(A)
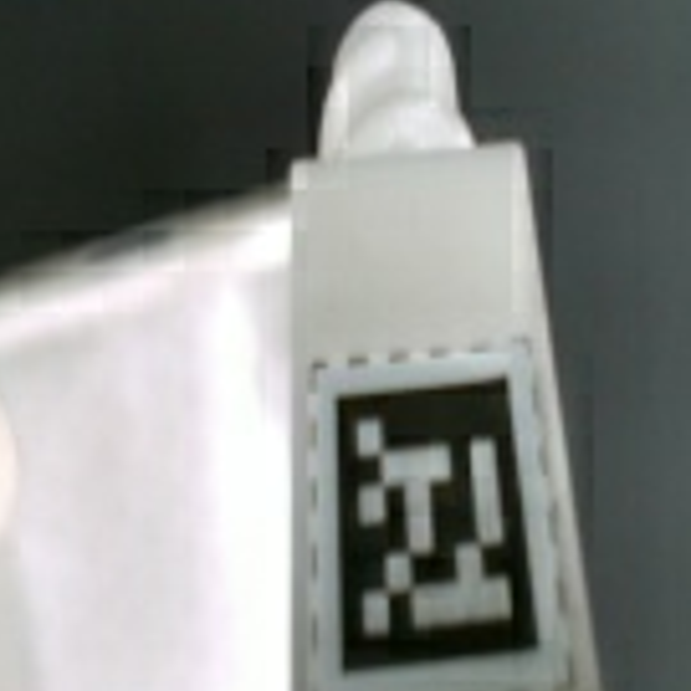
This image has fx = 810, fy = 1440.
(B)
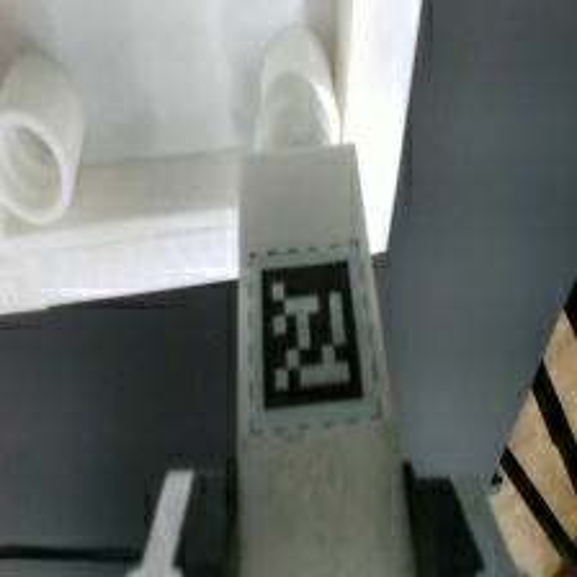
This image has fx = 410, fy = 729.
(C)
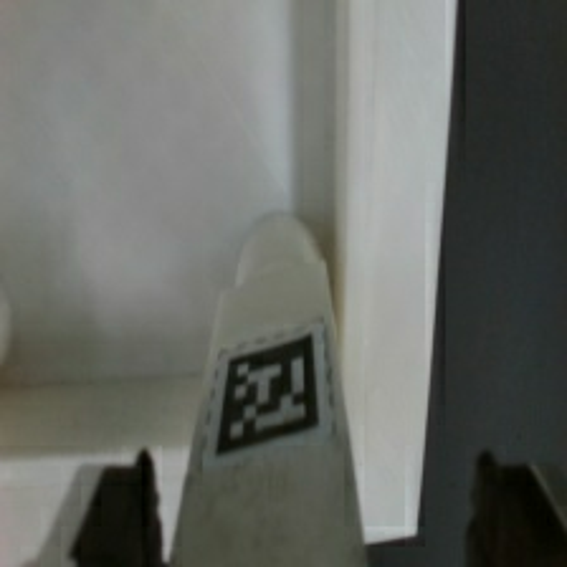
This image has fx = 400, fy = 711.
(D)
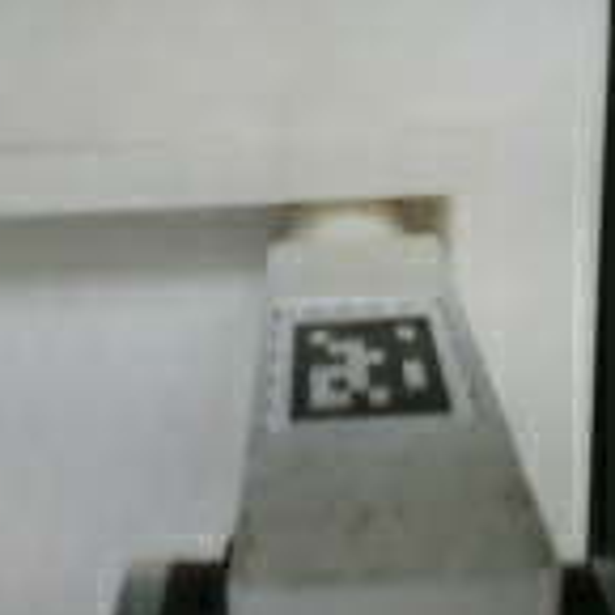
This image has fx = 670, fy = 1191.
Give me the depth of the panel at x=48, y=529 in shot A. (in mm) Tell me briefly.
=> About 240 millimeters.
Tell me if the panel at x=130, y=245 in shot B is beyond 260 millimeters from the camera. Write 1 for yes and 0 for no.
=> 0
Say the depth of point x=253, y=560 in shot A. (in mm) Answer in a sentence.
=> It's 242 millimeters away.
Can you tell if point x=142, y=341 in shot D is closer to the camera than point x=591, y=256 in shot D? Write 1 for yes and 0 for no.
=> 0
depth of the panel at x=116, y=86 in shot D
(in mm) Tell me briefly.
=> Roughly 119 millimeters from the viewpoint.
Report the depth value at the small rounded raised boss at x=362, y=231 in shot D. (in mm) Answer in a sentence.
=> It's roughly 113 millimeters from the lens.
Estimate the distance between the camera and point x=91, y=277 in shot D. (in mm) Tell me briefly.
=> Maybe 152 millimeters.
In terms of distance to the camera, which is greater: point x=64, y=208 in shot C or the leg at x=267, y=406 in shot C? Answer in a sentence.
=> Point x=64, y=208 in shot C is farther.
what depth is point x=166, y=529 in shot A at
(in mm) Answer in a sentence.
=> Point x=166, y=529 in shot A sits about 240 millimeters away.
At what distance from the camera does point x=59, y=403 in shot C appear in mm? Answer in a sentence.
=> It's about 145 millimeters away.
